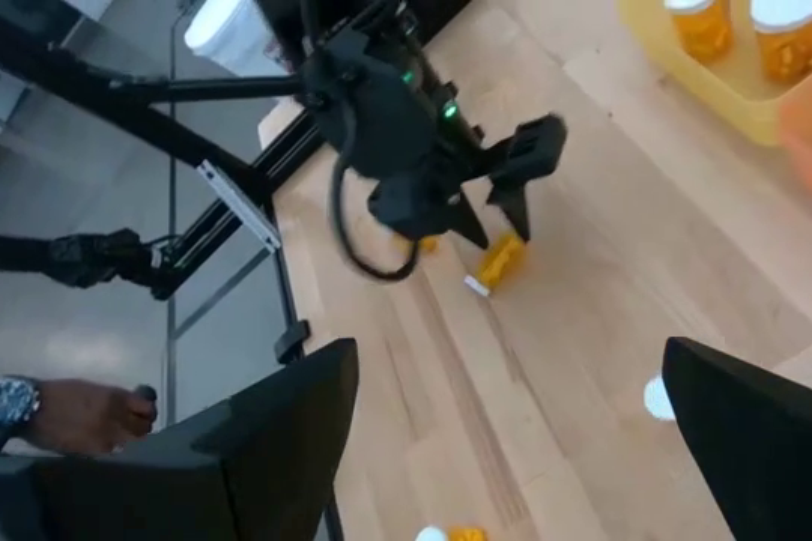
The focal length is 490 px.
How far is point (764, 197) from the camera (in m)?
0.347
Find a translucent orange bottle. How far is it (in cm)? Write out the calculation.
Location: (695, 29)
Opposite edges: (677, 31), (731, 31)
Size in pixels = 731 - 677 = 54 px
True size ~ 4.4 cm
Distance from the camera = focal length * true size / size in pixels = 490 * 4.4 / 54 = 39.9 cm
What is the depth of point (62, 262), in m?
0.689
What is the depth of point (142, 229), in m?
3.059
